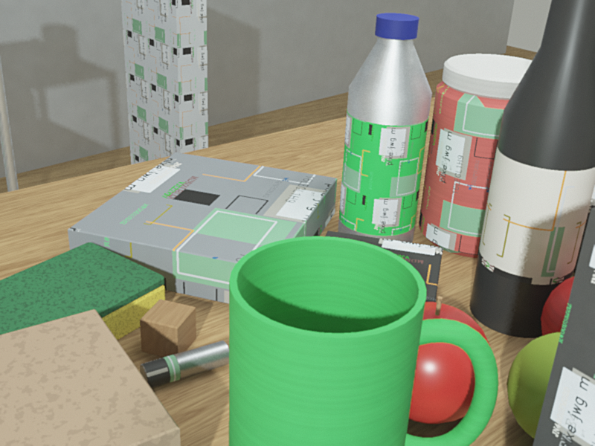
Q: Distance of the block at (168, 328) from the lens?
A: about 413 mm
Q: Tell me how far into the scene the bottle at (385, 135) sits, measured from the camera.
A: about 512 mm
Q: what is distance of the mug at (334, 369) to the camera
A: about 266 mm
